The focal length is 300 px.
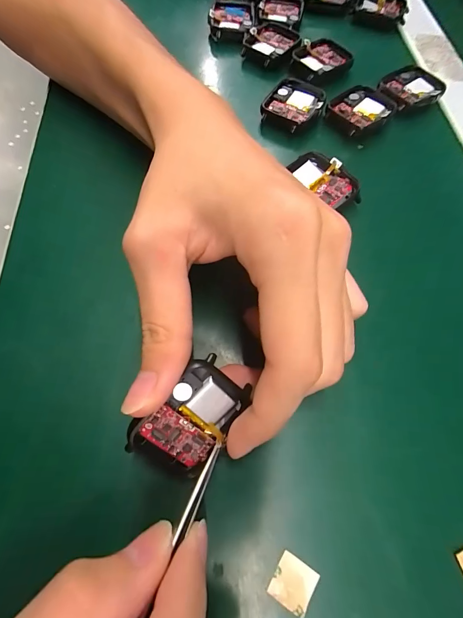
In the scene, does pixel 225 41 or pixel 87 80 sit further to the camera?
pixel 225 41

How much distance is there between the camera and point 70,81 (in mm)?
195

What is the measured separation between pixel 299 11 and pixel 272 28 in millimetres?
35

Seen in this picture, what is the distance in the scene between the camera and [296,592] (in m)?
0.113

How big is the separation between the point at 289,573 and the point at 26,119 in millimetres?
1721

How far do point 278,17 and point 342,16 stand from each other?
6.5 centimetres

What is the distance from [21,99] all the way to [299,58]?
165.1cm

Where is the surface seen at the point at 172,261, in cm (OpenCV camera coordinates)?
(-2.2, -1.8, 11.3)

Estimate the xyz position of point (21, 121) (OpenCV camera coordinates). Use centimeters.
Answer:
(-88.2, -78.8, 126.2)

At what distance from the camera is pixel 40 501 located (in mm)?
129

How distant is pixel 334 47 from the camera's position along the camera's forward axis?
240 millimetres

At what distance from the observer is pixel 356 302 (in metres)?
0.137

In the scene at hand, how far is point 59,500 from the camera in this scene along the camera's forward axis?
13.2cm

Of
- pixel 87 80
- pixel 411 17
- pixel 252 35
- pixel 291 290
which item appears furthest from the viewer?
pixel 411 17

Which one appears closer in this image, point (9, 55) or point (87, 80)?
point (87, 80)

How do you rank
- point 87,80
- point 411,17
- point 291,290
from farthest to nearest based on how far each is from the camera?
point 411,17 > point 87,80 > point 291,290

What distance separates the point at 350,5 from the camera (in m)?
0.269

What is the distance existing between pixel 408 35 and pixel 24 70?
5.684 ft

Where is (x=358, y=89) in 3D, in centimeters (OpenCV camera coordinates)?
(9.3, -16.0, 21.9)

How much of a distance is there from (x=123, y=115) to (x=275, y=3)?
0.209 metres

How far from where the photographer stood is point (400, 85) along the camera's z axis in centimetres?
22.9

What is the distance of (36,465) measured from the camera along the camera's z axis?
0.438 feet

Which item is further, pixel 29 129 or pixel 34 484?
pixel 29 129
